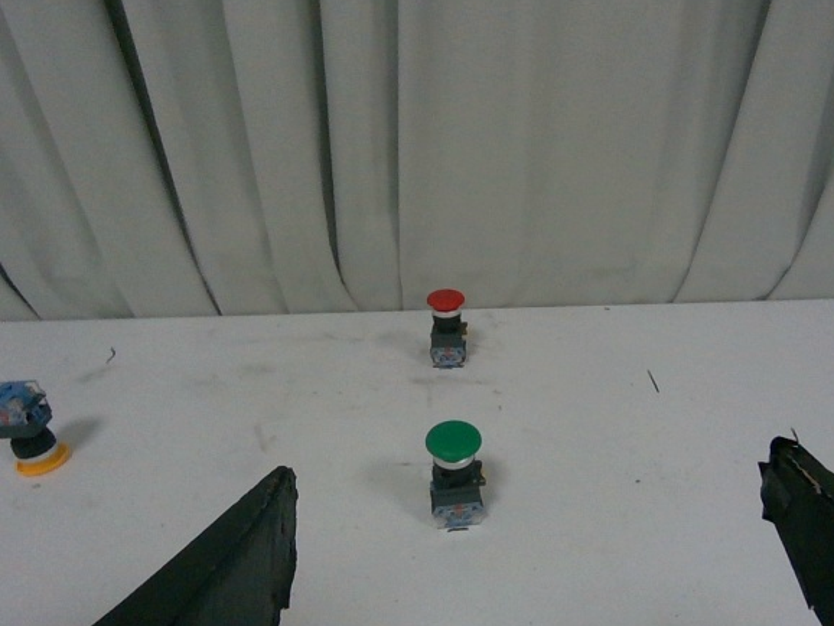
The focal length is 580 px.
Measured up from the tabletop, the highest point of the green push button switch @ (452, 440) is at 7.8 centimetres.
